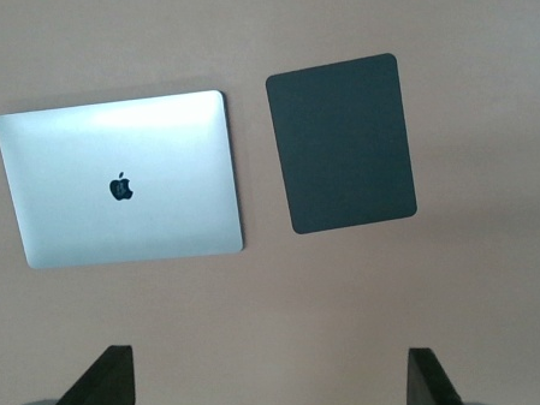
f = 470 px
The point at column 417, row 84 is 0.0 cm above the table.
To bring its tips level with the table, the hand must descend 45.3 cm.
